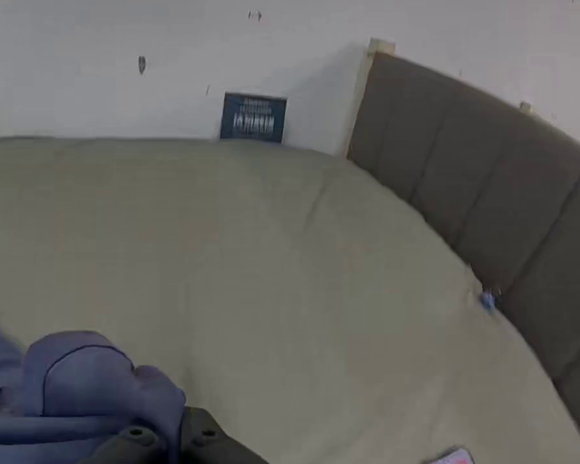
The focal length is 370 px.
Along the viewing direction, how far away is the spot at [125, 31]?
[1] 135.5 cm
[2] 462.3 cm
[3] 250.3 cm
[4] 73.4 cm
[4]
How far away does the spot at [90, 107] sit from the point where this was shot?
[1] 79.7 cm
[2] 135.7 cm
[3] 231.1 cm
[1]
The spot at [472, 453] and the spot at [35, 67]: which one is nearer to the camera?
[1] the spot at [35, 67]
[2] the spot at [472, 453]
[2]
depth of the spot at [276, 236]
[1] 261.6 cm
[2] 58.2 cm
[3] 27.4 cm
[4] 123.4 cm
[2]
